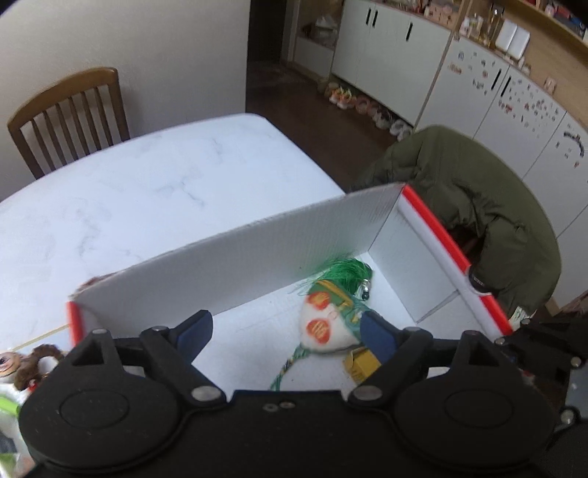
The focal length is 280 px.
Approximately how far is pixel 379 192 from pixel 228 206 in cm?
19.0

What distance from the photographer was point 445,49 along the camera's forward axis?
1.15 meters

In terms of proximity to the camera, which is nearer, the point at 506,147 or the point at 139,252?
the point at 139,252

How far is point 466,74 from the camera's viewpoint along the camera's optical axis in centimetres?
113.3

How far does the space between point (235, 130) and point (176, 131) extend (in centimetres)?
10.4

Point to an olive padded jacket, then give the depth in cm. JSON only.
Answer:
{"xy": [478, 213], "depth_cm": 50.5}

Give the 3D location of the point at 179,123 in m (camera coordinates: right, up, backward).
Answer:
(-0.499, 0.578, -1.080)

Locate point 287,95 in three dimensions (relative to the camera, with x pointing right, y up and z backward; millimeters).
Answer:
(-9, 1329, -2085)

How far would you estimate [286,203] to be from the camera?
0.35 metres

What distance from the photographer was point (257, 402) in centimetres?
5.7

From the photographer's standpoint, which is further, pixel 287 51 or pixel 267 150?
pixel 287 51

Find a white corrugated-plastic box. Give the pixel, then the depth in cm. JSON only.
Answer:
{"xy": [228, 265], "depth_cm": 21.0}

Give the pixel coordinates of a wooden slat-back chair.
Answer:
(70, 114)

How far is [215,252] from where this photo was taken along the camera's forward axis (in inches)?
7.49

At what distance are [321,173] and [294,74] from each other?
8.595 feet

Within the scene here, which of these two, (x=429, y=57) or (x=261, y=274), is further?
(x=429, y=57)

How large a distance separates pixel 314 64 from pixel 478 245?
2500 millimetres

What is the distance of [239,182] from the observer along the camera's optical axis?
36.1 cm

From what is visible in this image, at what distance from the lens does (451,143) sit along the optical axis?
508mm

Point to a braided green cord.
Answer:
(285, 370)

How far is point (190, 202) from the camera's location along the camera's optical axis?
332mm

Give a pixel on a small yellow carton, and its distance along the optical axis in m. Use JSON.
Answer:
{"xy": [358, 364], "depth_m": 0.205}
